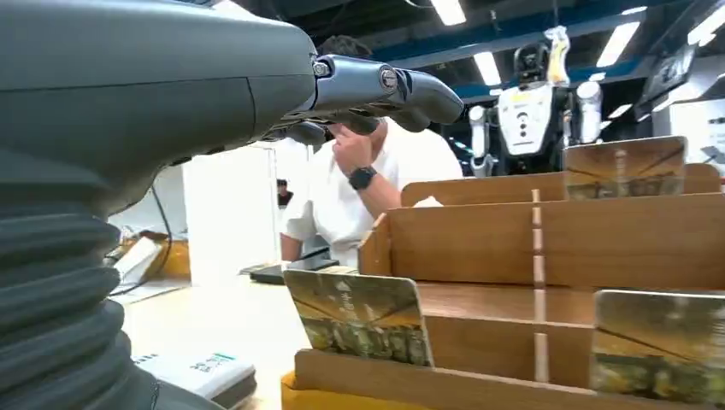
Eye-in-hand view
[request] Tell me how far into the scene the point at [489, 145] sits, measured from the camera.
[reply] Close to 6.6 feet.
[request] How much is the distance from the point at [508, 119] to the point at [608, 157]?
[reply] About 5.9 feet, straight-line.
[request] Please tell me the depth of the point at [633, 149] as seen from the camera.
[reply] Estimated at 0.6 feet.
[request] From where this photo was taken, how far away is the point at [508, 119]?
[reply] Roughly 6.0 feet from the viewpoint.
[request] Camera distance of the point at [526, 57]?
[reply] The depth is 6.2 feet.
